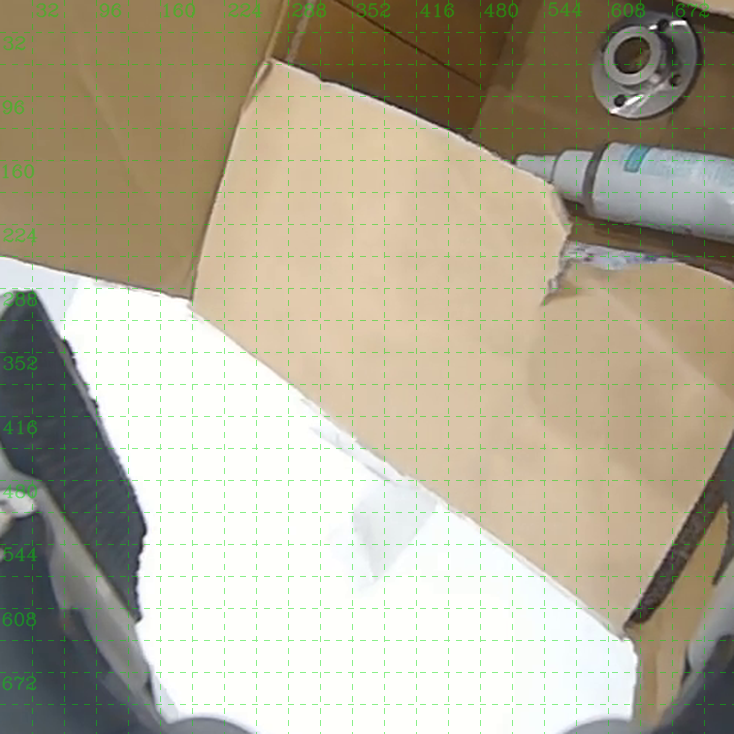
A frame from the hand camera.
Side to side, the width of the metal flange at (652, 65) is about 5 cm.
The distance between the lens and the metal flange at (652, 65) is 34 cm.
